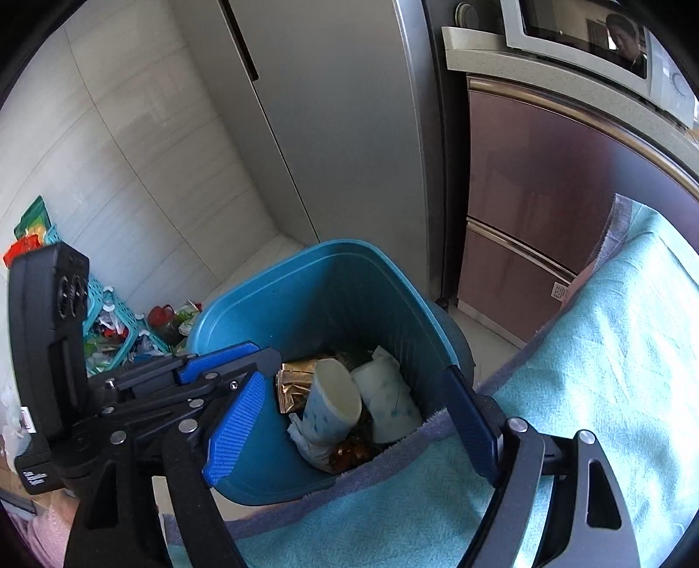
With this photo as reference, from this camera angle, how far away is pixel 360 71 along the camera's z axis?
1.074 feet

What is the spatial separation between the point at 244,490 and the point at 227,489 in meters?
0.012

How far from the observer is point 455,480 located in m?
0.077

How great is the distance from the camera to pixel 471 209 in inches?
20.28

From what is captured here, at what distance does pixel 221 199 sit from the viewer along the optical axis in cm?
106.2

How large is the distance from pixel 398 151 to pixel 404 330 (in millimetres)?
369

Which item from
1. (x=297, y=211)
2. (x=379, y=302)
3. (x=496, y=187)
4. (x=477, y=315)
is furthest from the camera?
(x=297, y=211)

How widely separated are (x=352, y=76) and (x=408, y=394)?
19.71 inches

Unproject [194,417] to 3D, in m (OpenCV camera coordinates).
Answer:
(-0.061, 0.044, 0.084)

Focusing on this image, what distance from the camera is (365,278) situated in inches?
9.59

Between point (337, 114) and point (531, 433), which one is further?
point (337, 114)

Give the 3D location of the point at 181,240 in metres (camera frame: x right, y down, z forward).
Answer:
(-0.776, -0.287, 1.027)

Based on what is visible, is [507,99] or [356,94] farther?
[356,94]

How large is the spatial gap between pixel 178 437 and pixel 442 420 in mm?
104

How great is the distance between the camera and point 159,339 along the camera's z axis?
100.4 centimetres

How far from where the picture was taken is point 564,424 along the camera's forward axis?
2.85 inches

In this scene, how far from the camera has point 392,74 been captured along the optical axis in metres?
0.299

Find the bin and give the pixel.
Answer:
(245,306)
